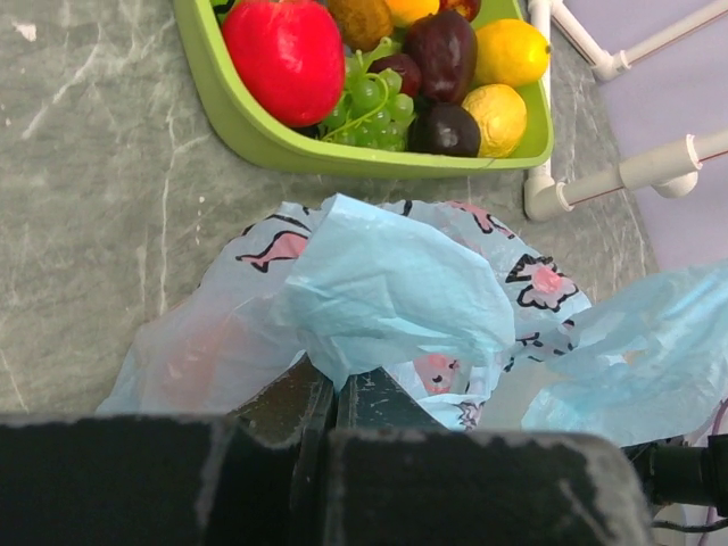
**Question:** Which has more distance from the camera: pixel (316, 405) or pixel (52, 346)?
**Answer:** Pixel (52, 346)

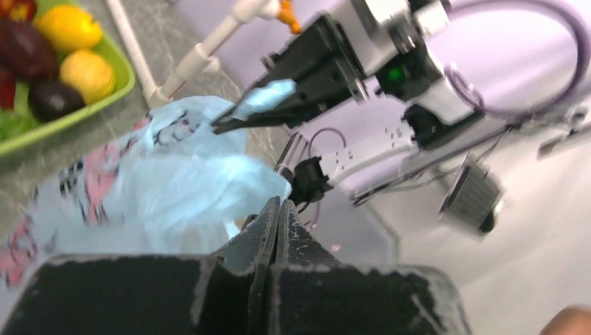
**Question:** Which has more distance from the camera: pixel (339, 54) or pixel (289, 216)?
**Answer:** Pixel (339, 54)

